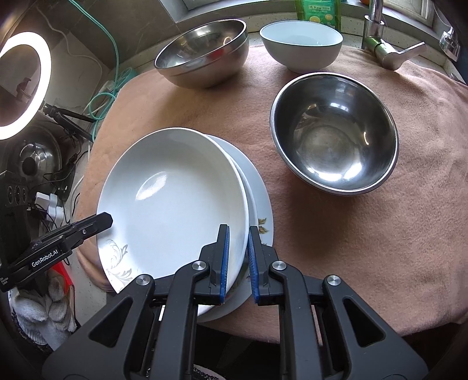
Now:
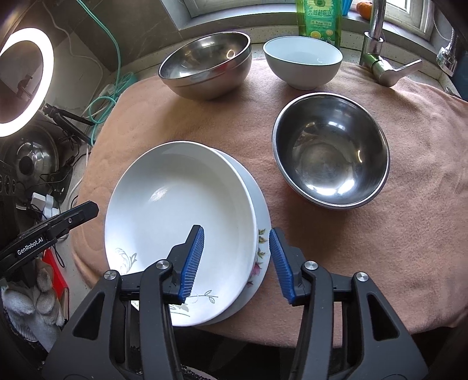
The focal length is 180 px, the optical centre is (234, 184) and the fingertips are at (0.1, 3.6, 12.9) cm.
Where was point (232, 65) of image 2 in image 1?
[228, 51]
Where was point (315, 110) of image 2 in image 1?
[315, 91]
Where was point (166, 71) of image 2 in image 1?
[162, 62]
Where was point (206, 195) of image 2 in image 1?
[201, 184]
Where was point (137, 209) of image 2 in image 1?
[131, 200]
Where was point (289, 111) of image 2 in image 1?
[287, 92]
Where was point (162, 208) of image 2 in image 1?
[157, 199]
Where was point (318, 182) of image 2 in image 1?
[323, 167]
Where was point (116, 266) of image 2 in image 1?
[107, 259]
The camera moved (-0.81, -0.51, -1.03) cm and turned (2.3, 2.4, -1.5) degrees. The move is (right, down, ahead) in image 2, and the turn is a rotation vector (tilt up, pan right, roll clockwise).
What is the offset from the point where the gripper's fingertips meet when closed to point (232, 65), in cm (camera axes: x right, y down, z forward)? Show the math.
Match in image 1: (228, 51)
Lens distortion: too large to triangulate
Estimated depth ≈ 18.3 cm
Right of the camera ≈ -0.2 cm
Down from the camera ≈ -14.3 cm
From the fingertips = (right, down, depth) - fingertips = (-0.2, -14.3, 18.3) - (0.1, 3.6, 12.9) = (-0.3, -17.9, 5.4) cm
Would the fingertips close on that exact spot? no
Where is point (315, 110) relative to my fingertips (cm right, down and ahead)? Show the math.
Match in image 1: (315, 91)
Lens distortion: too large to triangulate
Estimated depth ≈ 15.1 cm
Right of the camera ≈ 7.8 cm
Down from the camera ≈ -7.2 cm
From the fingertips = (right, down, depth) - fingertips = (7.8, -7.2, 15.1) - (0.1, 3.6, 12.9) = (7.7, -10.8, 2.2) cm
Would the fingertips close on that exact spot? no
